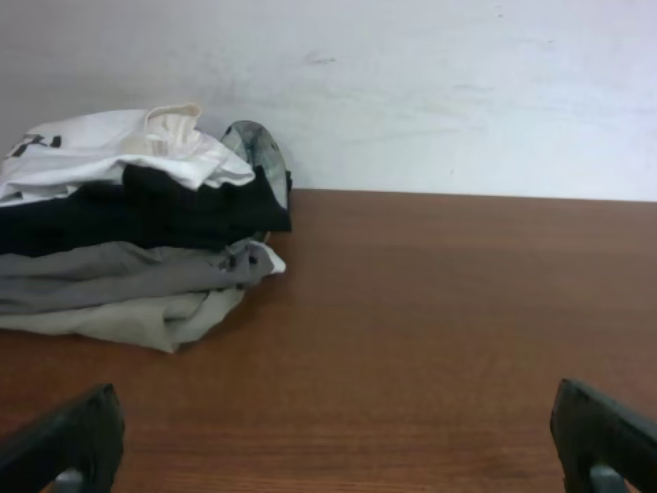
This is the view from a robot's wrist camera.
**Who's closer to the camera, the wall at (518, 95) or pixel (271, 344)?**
Pixel (271, 344), I think.

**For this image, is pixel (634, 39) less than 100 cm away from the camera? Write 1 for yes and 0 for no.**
1

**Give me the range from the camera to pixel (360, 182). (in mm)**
Around 619 mm.

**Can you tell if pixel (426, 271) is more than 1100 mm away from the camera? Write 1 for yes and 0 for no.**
0

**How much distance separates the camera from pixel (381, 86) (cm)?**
Estimated at 55.3 cm.

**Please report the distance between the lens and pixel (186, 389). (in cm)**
That's 31.7 cm.

